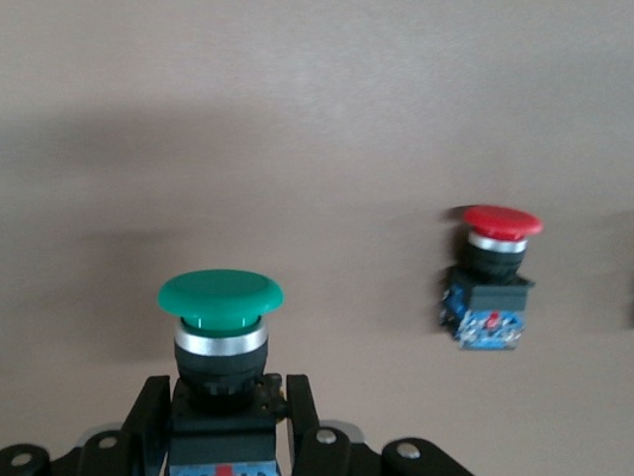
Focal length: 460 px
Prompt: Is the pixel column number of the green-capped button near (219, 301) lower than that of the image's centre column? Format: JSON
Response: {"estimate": "yes"}

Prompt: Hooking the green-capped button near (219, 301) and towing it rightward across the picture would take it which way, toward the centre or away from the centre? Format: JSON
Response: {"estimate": "toward the centre"}

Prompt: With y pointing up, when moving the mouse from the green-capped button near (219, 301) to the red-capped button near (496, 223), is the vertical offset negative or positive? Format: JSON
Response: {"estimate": "positive"}

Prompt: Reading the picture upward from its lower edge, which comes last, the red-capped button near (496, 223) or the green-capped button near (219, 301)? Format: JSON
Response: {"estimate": "the red-capped button"}

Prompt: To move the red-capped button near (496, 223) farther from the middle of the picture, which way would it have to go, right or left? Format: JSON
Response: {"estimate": "right"}

